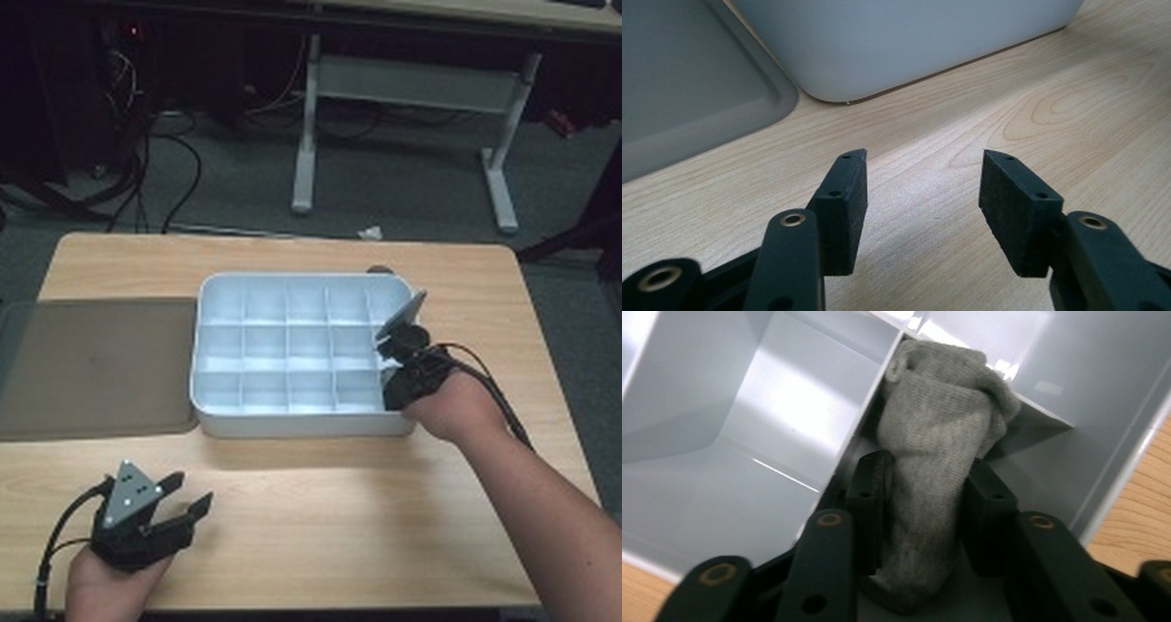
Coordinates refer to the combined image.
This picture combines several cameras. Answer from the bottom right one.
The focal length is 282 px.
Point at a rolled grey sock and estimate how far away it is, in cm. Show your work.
Location: (936, 441)
Edges: (871, 585), (969, 351)
Size in the image = sqrt((969 - 871)^2 + (585 - 351)^2) = 254 px
Actual size: about 7.1 cm
Distance = focal length * actual size / size in the image = 282 * 7.1 / 254 = 7.9 cm
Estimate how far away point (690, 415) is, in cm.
10.7
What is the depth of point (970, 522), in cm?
7.5
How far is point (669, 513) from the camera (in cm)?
7.7
